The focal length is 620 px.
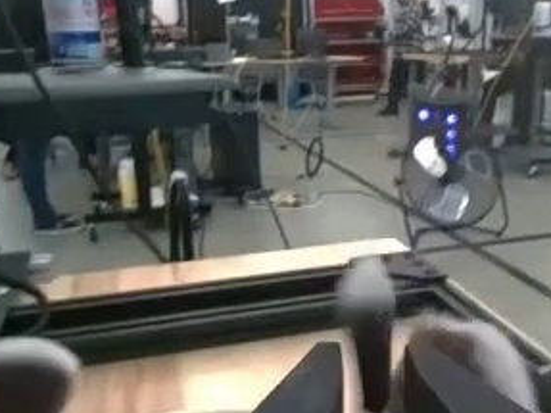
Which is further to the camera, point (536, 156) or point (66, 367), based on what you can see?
point (536, 156)

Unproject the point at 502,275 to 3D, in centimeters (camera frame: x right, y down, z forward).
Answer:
(97.7, 29.9, 259.4)

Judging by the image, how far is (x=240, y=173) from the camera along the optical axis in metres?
3.701

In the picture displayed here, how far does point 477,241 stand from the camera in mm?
3031

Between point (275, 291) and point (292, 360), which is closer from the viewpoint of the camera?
point (292, 360)

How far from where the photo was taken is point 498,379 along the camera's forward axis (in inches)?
5.74

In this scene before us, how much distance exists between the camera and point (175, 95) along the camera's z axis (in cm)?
89.0

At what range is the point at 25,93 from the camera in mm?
803

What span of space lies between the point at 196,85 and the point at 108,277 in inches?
16.68

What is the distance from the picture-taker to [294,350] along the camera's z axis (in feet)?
1.323

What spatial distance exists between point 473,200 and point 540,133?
1.638 meters

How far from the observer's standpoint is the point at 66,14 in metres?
1.185

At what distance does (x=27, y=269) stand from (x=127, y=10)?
844 millimetres

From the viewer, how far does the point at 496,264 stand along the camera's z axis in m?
2.740

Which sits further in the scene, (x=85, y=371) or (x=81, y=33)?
(x=81, y=33)

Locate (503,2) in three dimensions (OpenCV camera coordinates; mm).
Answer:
(1570, -1386, 4253)

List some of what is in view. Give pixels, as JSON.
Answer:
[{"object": "thin brush", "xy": [373, 346]}]

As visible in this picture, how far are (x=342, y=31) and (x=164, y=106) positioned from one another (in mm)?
3966
